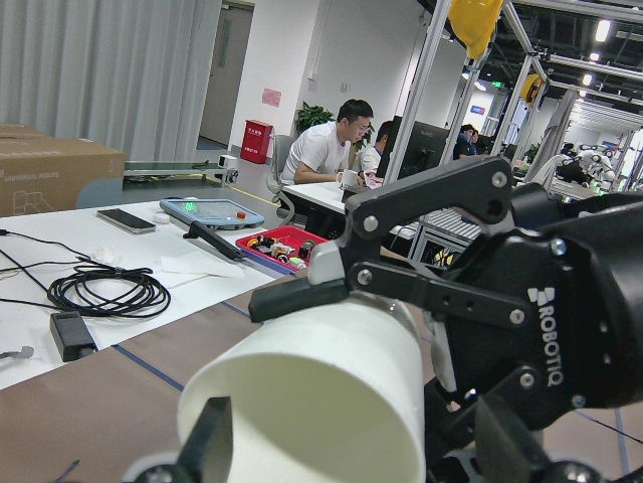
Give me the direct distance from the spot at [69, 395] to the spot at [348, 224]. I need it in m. 0.548 m or so.
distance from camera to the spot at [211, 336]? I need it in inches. 30.6 in from the camera.
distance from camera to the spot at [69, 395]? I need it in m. Maybe 0.574 m.
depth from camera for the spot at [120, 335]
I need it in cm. Approximately 84.2 cm.
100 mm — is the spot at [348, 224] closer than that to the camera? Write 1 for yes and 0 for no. 0
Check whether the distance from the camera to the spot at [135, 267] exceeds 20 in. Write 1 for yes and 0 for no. 1
